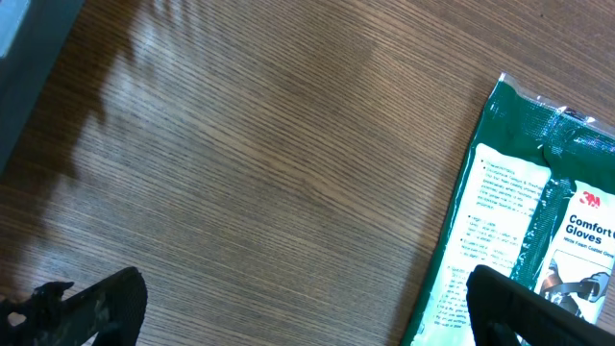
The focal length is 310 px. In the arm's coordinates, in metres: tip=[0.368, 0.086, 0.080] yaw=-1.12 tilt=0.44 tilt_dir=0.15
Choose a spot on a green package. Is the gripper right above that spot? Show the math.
Green package: at (528, 226)
Where the gripper would land: (285, 223)
Gap right in the picture ≈ 0.158 m
Gap up in the picture ≈ -0.003 m
Picture right, in the arm's axes = (cos(yaw), sin(yaw)) = (cos(-1.12), sin(-1.12)) = (0.436, -0.900)
Picture up, in the arm's axes = (-sin(yaw), cos(yaw)) = (0.900, 0.436)
Move = gap right * picture right + gap up * picture up = 0.158 * (0.436, -0.900) + (-0.003) * (0.900, 0.436) = (0.066, -0.144) m
Target = tip + move = (0.368, 0.086) + (0.066, -0.144) = (0.434, -0.058) m
Distance to move = sqrt(0.066^2 + (-0.144)^2) = 0.158 m
Lined up (within 0.02 m)? 0.158 >= 0.02, so no
